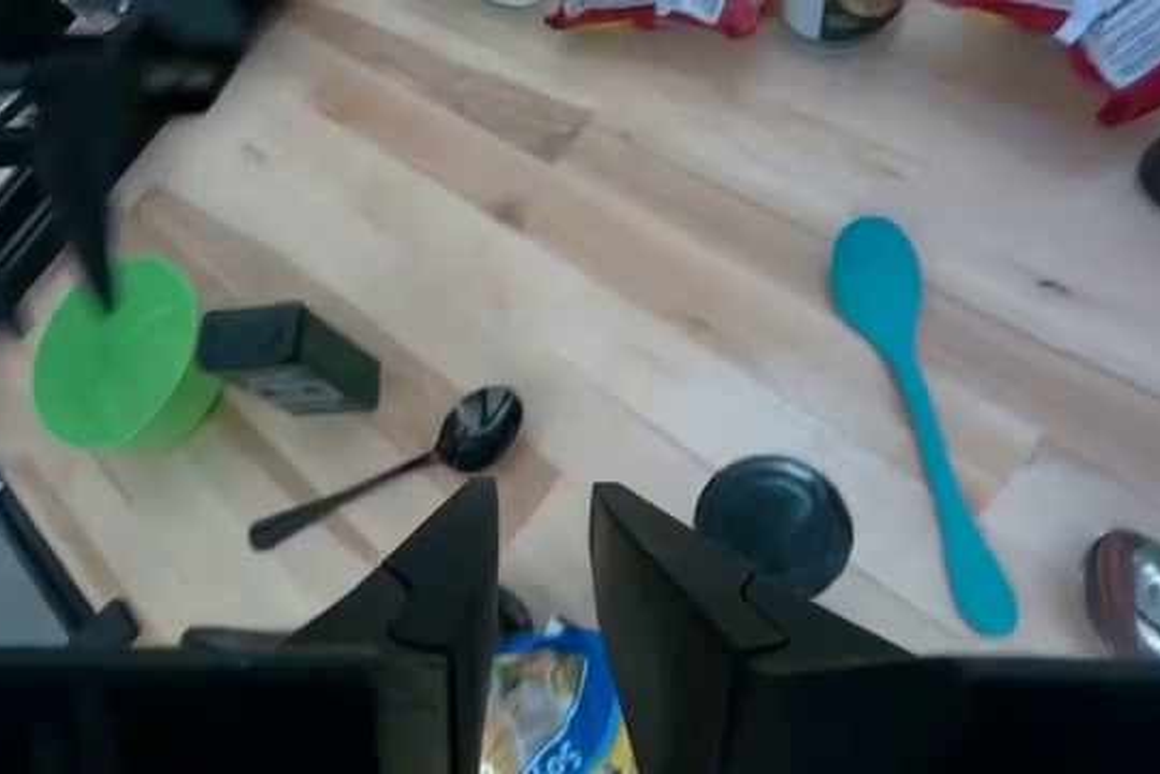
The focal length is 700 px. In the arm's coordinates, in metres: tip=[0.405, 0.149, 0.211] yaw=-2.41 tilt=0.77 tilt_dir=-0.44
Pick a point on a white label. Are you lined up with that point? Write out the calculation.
White label: at (1122, 41)
Going straight down, the gripper lands at: (686, 591)
Gap right in the image ≈ 0.186 m
Gap up in the image ≈ 0.200 m
Image right, in the arm's axes = (cos(yaw), sin(yaw)) = (cos(-2.41), sin(-2.41)) = (-0.744, -0.668)
Image up, in the arm's axes = (-sin(yaw), cos(yaw)) = (0.668, -0.744)
Move = gap right · image right + gap up · image up = 0.186 · (-0.744, -0.668) + 0.200 · (0.668, -0.744) = (-0.005, -0.273) m
New position = tip + move = (0.405, 0.149) + (-0.005, -0.273) = (0.400, -0.124) m
Length of the move = √((-0.005)² + (-0.273)²) = 0.273 m
Lined up (within 0.02 m)? 0.273 ≥ 0.02, so no
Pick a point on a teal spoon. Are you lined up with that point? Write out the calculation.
Teal spoon: at (875, 269)
Going straight down, the gripper lands at: (686, 591)
Gap right in the image ≈ 0.095 m
Gap up in the image ≈ 0.136 m
Image right, in the arm's axes = (cos(yaw), sin(yaw)) = (cos(-2.41), sin(-2.41)) = (-0.744, -0.668)
Image up, in the arm's axes = (-sin(yaw), cos(yaw)) = (0.668, -0.744)
Move = gap right · image right + gap up · image up = 0.095 · (-0.744, -0.668) + 0.136 · (0.668, -0.744) = (0.020, -0.165) m
New position = tip + move = (0.405, 0.149) + (0.020, -0.165) = (0.425, -0.016) m
Length of the move = √(0.020² + (-0.165)²) = 0.166 m
Lined up (within 0.02 m)? 0.166 ≥ 0.02, so no
